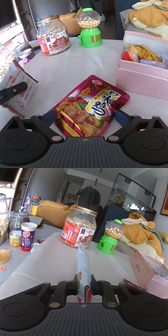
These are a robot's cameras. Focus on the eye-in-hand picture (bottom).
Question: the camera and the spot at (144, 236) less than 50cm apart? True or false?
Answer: False.

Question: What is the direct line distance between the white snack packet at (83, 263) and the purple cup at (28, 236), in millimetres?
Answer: Straight line: 371mm.

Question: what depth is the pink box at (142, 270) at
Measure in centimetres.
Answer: Roughly 28.3cm.

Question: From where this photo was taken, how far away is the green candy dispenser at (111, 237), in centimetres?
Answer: 39.6cm, roughly.

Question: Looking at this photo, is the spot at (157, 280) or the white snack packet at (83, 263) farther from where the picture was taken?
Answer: Probably the spot at (157, 280).

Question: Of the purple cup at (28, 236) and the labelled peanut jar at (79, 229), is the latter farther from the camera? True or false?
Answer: False.

